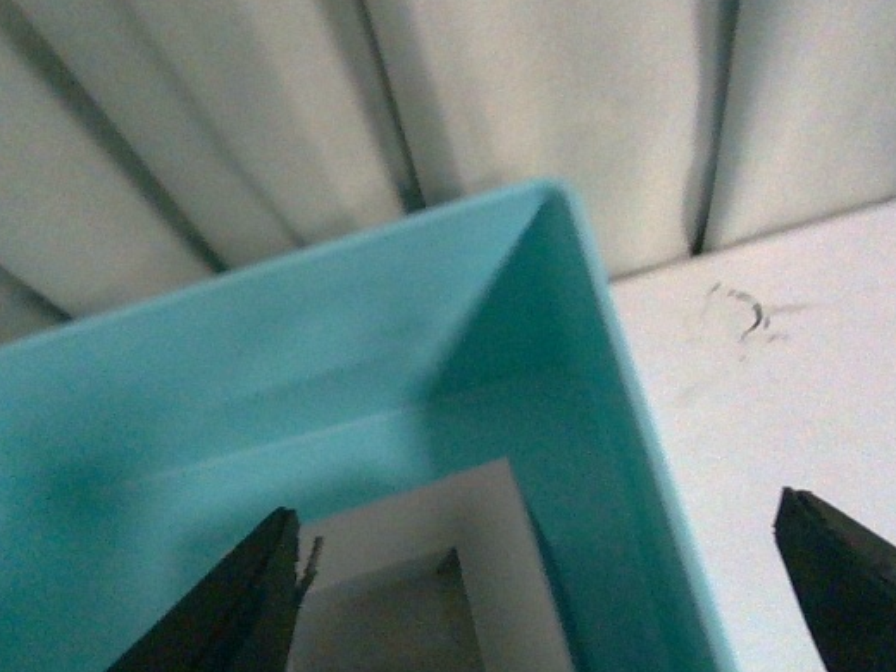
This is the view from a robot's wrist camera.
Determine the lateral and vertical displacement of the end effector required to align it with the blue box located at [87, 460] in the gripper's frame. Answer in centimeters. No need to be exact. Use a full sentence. To center the blue box located at [87, 460] on the tool axis, the gripper moves 18 centimetres left and 13 centimetres down.
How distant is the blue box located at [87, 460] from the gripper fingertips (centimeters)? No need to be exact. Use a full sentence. The blue box located at [87, 460] is located 29 centimetres from the end effector's fingertips.
